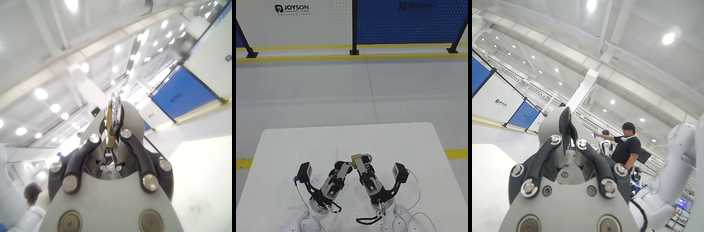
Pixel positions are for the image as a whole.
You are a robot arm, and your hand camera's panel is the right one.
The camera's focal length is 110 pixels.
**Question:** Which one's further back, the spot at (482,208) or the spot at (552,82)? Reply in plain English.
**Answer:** The spot at (552,82) is the more distant one.

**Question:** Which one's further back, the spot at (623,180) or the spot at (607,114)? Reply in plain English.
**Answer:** The spot at (607,114) is the more distant one.

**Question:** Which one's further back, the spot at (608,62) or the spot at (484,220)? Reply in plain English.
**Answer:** The spot at (608,62) is the more distant one.

